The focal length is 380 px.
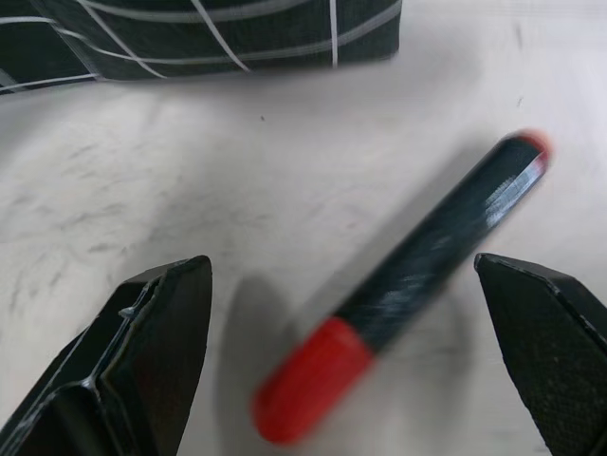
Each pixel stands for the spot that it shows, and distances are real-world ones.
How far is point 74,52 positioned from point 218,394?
0.506 feet

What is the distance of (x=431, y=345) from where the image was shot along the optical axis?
0.332ft

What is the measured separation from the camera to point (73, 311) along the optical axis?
118 mm

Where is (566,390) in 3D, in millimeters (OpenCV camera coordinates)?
(48, 29, 65)

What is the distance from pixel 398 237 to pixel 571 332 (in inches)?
2.40

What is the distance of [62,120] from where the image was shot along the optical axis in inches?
6.73

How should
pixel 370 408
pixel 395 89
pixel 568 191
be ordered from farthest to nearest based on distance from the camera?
pixel 395 89 → pixel 568 191 → pixel 370 408

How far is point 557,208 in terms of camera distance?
119 mm

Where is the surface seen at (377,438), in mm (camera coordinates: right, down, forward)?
(20, 52, 91)

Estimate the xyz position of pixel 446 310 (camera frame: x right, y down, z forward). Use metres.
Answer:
(0.042, 0.023, 0.106)

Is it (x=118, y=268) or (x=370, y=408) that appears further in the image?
(x=118, y=268)

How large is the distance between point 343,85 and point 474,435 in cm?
13.2

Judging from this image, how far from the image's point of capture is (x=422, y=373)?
9.8 centimetres

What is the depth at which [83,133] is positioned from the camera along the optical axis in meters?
0.164

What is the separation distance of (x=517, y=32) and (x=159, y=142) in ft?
0.541

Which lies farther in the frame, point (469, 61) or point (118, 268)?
point (469, 61)

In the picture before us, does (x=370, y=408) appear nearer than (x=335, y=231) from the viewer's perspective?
Yes

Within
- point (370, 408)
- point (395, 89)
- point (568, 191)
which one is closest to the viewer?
point (370, 408)

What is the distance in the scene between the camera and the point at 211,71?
15.9cm

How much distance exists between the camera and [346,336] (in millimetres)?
94

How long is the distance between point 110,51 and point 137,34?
21 mm

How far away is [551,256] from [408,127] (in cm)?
6.6

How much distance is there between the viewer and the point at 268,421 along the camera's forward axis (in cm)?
8.7
